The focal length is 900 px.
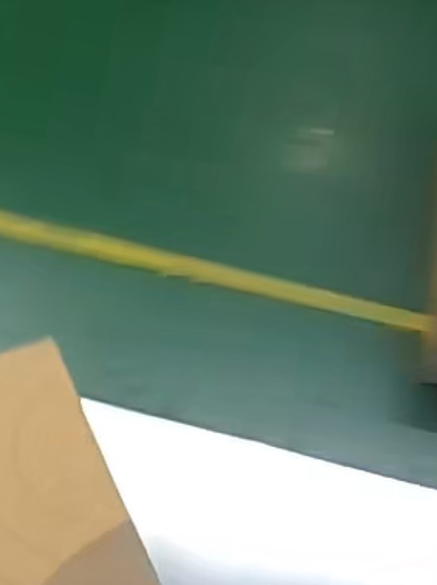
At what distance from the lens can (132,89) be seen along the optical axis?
0.772 meters

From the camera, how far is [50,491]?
45.7 centimetres

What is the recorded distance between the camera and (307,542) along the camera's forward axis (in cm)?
65.7

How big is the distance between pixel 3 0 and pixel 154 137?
0.163 meters

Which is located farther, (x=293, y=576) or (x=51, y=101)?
(x=51, y=101)

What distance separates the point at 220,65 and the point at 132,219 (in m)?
0.150

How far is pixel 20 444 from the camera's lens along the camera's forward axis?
466mm

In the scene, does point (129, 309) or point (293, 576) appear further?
point (129, 309)

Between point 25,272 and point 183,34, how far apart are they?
23.9 cm

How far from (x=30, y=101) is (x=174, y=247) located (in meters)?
0.171

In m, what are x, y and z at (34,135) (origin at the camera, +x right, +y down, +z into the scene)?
(-0.156, -0.132, 0.770)

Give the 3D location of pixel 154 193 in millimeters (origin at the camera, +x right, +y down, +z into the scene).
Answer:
(-56, -85, 783)

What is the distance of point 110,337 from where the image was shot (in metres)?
0.736

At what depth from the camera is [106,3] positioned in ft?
2.497

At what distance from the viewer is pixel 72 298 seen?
73.4 centimetres

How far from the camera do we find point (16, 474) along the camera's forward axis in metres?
0.459

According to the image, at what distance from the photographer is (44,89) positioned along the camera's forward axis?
766mm

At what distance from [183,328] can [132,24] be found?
0.848ft

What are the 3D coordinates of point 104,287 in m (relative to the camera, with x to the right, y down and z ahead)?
(-0.093, -0.003, 0.738)

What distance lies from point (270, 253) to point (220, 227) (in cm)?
9.9
